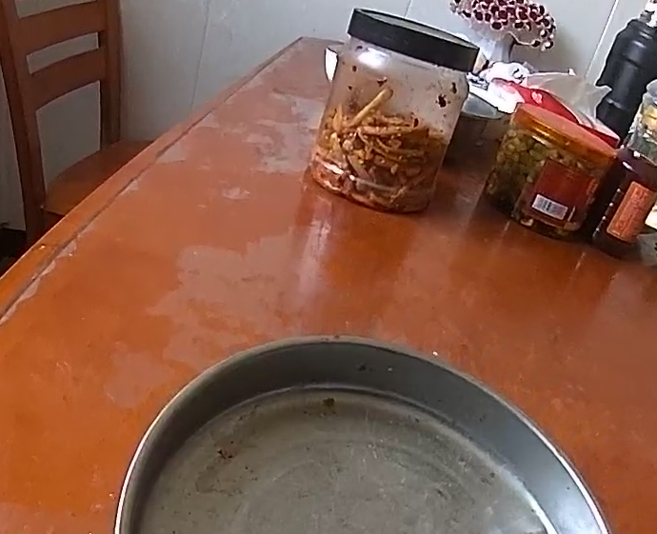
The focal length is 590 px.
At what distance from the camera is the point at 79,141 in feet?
4.246

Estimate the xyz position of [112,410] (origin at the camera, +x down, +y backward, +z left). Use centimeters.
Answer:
(5.2, -20.7, 8.2)

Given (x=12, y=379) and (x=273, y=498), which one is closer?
(x=273, y=498)

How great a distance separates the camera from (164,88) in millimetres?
1260

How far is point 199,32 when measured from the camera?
1.193 meters

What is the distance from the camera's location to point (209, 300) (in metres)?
0.282

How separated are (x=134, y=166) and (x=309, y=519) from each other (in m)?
0.326

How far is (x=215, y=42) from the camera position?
1202 mm

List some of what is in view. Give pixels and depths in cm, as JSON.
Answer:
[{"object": "glossy orange-brown wooden table", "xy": [183, 245], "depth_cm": 32.1}]

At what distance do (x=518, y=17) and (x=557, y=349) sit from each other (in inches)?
33.75

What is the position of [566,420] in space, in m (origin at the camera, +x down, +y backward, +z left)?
(0.072, -0.281, -0.125)

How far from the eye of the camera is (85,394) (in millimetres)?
210

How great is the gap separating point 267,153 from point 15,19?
0.668m

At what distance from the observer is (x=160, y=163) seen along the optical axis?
1.356 feet

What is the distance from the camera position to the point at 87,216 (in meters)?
0.329

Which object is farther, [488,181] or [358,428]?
[488,181]

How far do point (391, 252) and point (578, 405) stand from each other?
0.490ft

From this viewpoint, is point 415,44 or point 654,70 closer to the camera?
point 415,44
